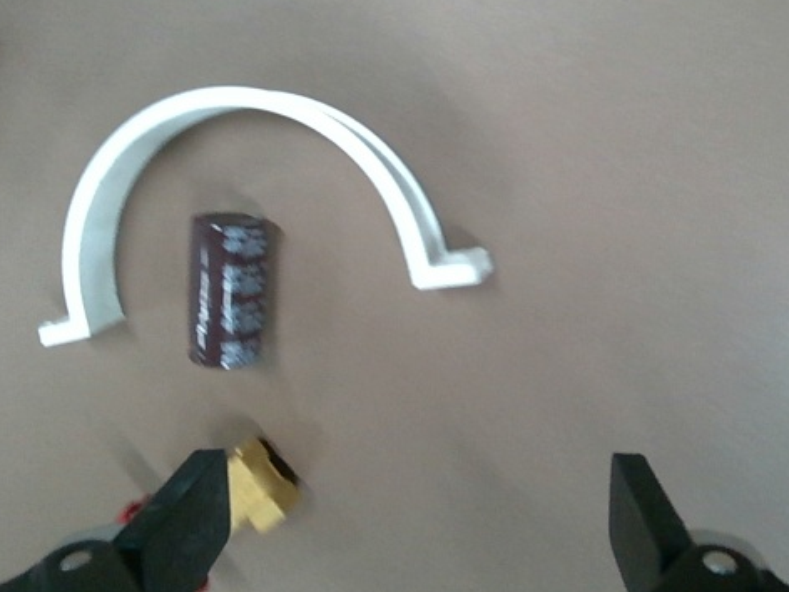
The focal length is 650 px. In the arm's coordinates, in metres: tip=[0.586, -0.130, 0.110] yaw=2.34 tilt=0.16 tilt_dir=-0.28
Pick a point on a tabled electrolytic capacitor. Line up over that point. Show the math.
Tabled electrolytic capacitor: pixel (231, 288)
Spot straight below the gripper: (473, 344)
Error right in the picture ≈ -0.094 m
Error up in the picture ≈ 0.030 m
Picture right, in the arm's axes = (cos(yaw), sin(yaw)) = (cos(2.34), sin(2.34)) = (-0.696, 0.718)
Picture up, in the arm's axes = (-sin(yaw), cos(yaw)) = (-0.718, -0.696)
Move = error right × picture right + error up × picture up = -0.094 × (-0.696, 0.718) + 0.030 × (-0.718, -0.696) = (0.044, -0.088) m
Goal = tip + move = (0.586, -0.130) + (0.044, -0.088) = (0.630, -0.218) m
Distance to move = √(0.044² + (-0.088)²) = 0.098 m
Already lined up (within 0.02 m)? 0.098 ≥ 0.02, so no
